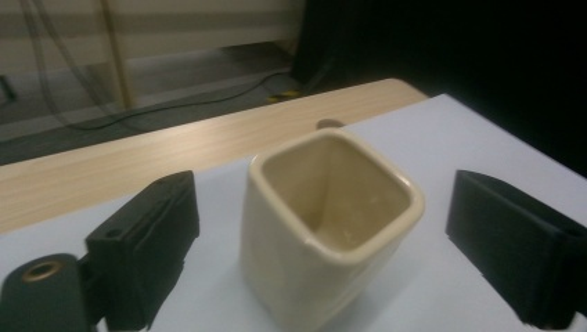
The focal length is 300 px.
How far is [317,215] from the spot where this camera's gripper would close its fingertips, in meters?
0.140

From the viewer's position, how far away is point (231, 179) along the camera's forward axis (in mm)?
295

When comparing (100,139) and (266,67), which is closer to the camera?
(100,139)

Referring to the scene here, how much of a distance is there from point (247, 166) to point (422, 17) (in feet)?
3.221

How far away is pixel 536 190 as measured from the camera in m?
0.378

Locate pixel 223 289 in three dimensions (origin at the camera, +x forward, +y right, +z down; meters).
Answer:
(0.217, -0.051, 0.090)

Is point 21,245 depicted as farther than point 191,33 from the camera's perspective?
No

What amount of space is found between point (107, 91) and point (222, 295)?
1.536 meters

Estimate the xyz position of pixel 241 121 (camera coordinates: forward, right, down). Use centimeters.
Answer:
(40.0, -6.9, -6.0)

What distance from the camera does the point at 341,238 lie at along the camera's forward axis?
245 millimetres

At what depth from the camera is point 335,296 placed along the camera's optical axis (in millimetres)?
159

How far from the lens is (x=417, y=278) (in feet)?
0.833

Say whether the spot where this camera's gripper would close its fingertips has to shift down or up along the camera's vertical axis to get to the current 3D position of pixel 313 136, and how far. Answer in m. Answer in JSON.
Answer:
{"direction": "up", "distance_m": 0.026}

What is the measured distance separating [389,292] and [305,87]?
4.813 feet

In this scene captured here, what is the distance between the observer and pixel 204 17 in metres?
1.338

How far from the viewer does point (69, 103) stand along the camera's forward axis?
4.384 feet

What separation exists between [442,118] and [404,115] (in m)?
0.066

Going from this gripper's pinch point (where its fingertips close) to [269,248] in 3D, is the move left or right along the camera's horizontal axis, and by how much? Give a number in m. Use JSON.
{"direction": "left", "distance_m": 0.023}

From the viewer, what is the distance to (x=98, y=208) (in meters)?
0.244

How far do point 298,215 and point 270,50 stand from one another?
6.755 feet

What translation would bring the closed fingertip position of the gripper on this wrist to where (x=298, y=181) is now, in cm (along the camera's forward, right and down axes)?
(9.3, -0.6, 0.3)

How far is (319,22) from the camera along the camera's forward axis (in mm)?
1373

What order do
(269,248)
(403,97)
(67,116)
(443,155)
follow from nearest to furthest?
(269,248), (443,155), (403,97), (67,116)

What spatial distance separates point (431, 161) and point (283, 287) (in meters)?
0.286

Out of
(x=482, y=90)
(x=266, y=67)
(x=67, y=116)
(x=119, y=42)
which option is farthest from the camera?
(x=266, y=67)

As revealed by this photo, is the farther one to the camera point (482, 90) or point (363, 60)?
point (363, 60)

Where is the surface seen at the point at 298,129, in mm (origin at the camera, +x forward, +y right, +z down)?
(413, 6, -51)
